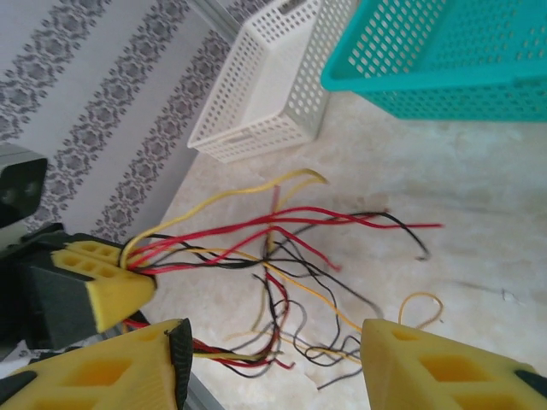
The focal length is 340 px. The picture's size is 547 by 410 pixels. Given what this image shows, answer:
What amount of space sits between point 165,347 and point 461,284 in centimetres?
26.8

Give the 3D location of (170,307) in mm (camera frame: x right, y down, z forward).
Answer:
(-172, 166, 560)

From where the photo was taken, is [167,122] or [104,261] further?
[167,122]

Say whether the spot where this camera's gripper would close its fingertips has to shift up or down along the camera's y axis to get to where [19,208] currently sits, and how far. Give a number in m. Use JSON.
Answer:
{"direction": "up", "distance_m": 0.035}

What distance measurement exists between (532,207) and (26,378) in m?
0.32

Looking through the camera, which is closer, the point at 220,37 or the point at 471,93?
the point at 471,93

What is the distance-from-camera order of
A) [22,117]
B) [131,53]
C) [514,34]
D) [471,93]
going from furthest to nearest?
[131,53]
[22,117]
[514,34]
[471,93]

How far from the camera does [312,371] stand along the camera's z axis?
328mm

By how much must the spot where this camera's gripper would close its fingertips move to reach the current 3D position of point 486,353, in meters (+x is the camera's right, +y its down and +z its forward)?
(0.044, -0.005, -0.023)

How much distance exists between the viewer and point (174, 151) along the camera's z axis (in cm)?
82.0

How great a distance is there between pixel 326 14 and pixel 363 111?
0.18m

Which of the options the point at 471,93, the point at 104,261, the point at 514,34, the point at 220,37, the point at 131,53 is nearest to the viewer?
the point at 104,261

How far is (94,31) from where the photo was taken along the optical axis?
0.69 meters

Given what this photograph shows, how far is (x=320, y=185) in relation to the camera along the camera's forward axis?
44.7cm

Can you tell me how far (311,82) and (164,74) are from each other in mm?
448

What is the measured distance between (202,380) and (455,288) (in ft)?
1.06

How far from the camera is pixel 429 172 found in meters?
0.34

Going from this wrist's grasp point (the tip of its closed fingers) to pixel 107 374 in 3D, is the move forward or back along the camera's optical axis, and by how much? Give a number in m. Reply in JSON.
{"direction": "back", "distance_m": 0.020}

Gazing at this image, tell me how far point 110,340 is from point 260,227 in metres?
0.41

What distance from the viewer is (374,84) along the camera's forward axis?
29.9 cm

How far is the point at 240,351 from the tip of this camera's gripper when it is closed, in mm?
343

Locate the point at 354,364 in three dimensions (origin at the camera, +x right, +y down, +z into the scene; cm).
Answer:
(7.3, 14.1, 30.3)

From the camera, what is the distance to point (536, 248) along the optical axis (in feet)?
0.82

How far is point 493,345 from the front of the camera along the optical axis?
0.24 m

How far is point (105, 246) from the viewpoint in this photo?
235 millimetres

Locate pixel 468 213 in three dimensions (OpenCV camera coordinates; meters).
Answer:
(0.173, 0.004, 0.295)

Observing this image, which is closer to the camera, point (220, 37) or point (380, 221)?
point (380, 221)
